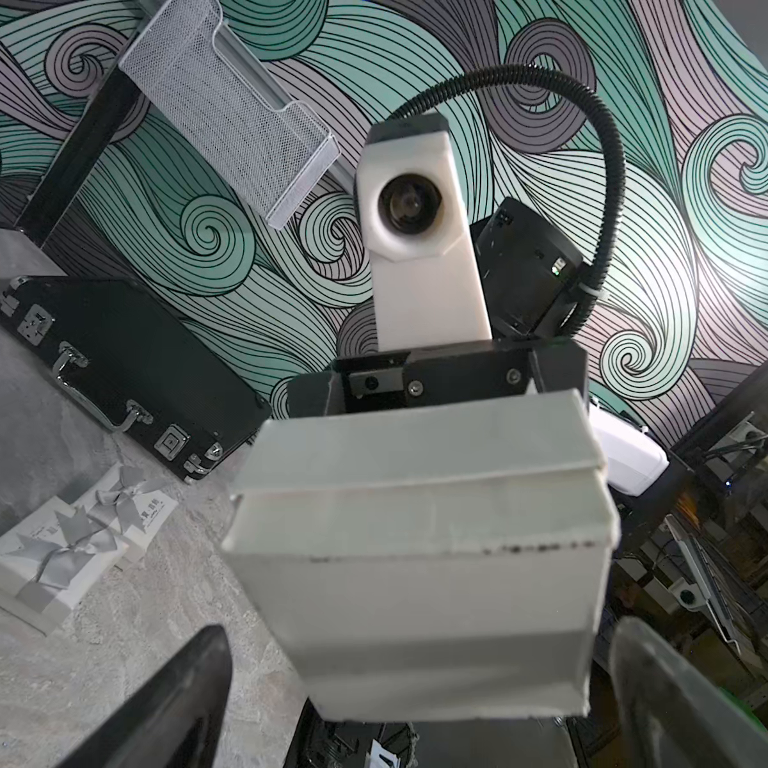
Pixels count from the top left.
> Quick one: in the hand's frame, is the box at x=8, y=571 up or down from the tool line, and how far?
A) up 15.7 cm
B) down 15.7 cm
B
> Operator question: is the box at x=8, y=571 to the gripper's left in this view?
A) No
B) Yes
B
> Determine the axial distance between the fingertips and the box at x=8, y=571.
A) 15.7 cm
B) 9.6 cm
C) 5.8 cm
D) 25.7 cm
A
